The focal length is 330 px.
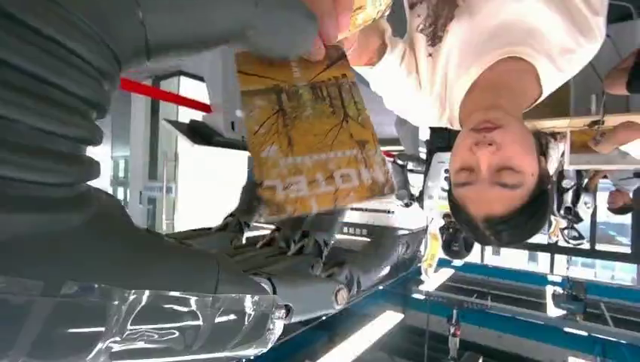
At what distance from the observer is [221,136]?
1.334m
